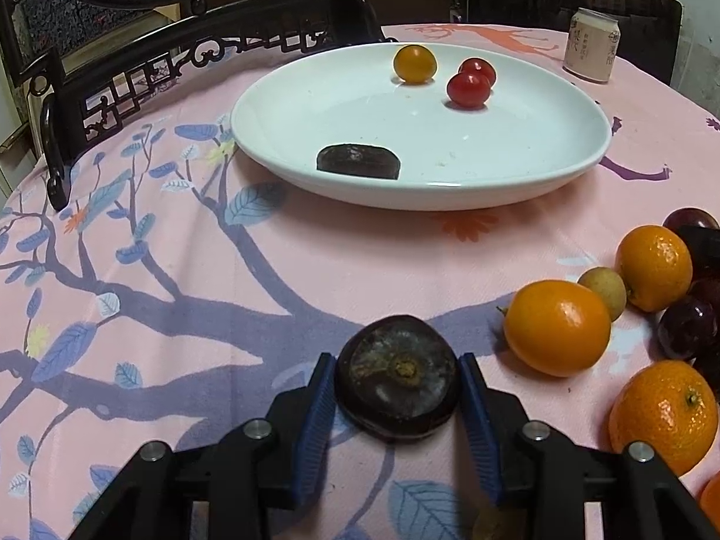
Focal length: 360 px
| depth of the dark fruit located at column 396, row 370 | 11 cm |
| the dark fruit located at column 396, row 370 width, estimated | 4 cm |
| the yellow fruit located at column 605, row 282 vs the white plate closest | the yellow fruit |
